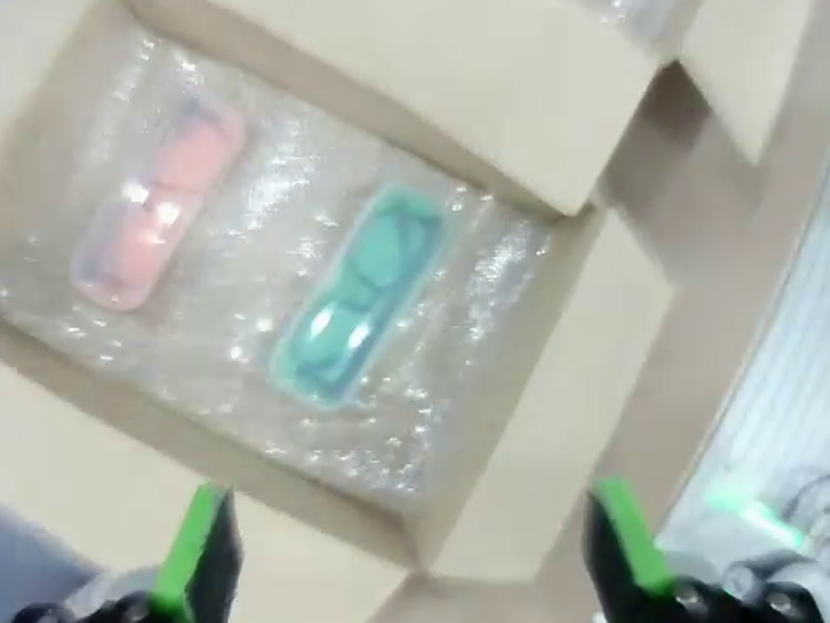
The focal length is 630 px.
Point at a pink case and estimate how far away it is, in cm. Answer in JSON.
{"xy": [125, 251], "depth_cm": 41.8}
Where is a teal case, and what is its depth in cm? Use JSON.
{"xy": [328, 346], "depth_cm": 44.1}
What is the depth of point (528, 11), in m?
0.367
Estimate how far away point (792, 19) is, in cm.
44.5
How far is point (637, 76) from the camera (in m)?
0.374
